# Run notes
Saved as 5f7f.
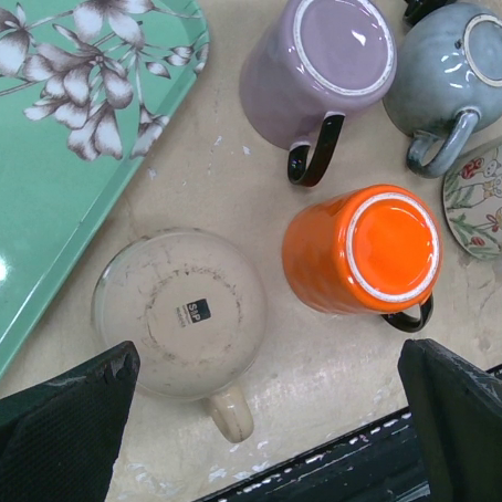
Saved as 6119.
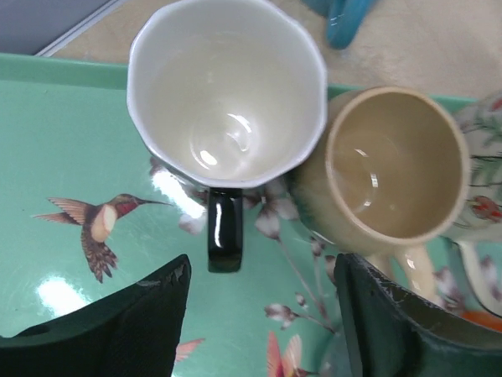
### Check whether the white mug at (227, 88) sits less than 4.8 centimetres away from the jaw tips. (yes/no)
no

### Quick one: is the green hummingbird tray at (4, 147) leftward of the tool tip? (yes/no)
yes

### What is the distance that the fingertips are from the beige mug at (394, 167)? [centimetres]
13.5 centimetres

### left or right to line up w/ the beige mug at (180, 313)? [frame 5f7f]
left

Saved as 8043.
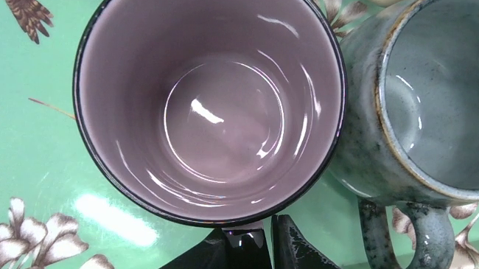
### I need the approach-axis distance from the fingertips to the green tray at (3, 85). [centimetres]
6.9 centimetres

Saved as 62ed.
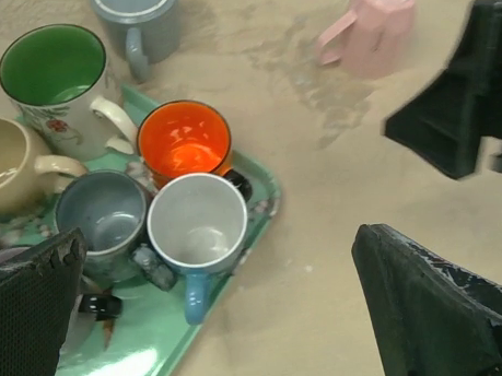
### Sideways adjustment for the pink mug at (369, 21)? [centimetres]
13.3 centimetres right

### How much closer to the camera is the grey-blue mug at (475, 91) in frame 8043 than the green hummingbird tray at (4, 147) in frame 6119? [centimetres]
7.0 centimetres

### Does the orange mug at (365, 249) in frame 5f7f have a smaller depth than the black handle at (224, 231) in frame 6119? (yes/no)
no

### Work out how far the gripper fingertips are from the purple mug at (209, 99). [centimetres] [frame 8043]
6.0 centimetres

